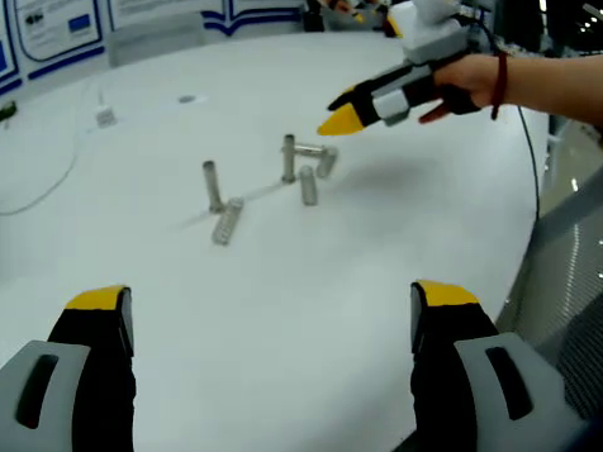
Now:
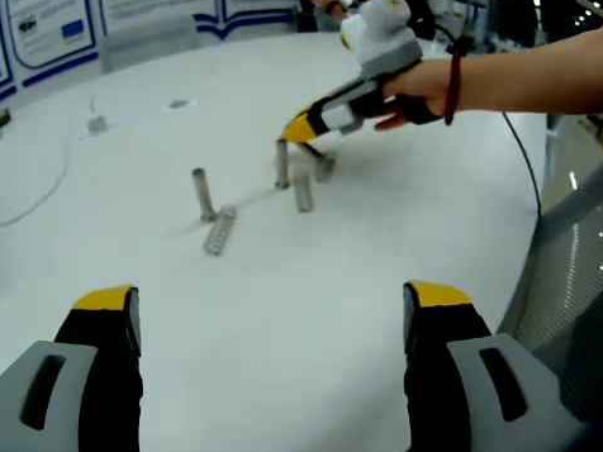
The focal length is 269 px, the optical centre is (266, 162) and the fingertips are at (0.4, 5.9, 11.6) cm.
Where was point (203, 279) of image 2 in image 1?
[208, 270]
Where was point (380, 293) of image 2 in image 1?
[383, 289]
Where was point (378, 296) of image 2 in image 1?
[381, 292]
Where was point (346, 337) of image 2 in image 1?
[350, 331]
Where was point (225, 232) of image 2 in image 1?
[232, 224]
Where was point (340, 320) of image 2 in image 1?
[344, 314]
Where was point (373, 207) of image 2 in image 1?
[377, 203]
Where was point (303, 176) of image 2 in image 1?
[308, 171]
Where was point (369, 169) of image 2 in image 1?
[376, 166]
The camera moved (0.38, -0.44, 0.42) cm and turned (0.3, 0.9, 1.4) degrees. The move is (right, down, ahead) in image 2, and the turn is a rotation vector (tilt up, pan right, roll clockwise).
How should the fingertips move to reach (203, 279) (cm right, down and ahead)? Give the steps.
In image 1: (208, 270)
Lens distortion: small
Without the rotation = (208, 270) rotated by (-0.3, -0.9, -1.4) degrees = (206, 273)
Disparity in y = 273 - 279 = -6 px, too small to triangulate
Depth ≈ 20.7 cm
Right of the camera ≈ -5.3 cm
Down from the camera ≈ 9.9 cm
Offset = (right, down, depth) - fingertips = (-5.3, 9.9, 20.7) - (0.4, 5.9, 11.6) = (-5.7, 4.0, 9.1) cm
Between the fingers? no
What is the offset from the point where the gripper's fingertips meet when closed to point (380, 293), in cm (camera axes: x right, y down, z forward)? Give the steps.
In image 1: (383, 289)
Lens distortion: too large to triangulate
Depth ≈ 18.5 cm
Right of the camera ≈ 9.3 cm
Down from the camera ≈ 10.6 cm
Offset = (right, down, depth) - fingertips = (9.3, 10.6, 18.5) - (0.4, 5.9, 11.6) = (8.9, 4.7, 6.9) cm
Between the fingers? no
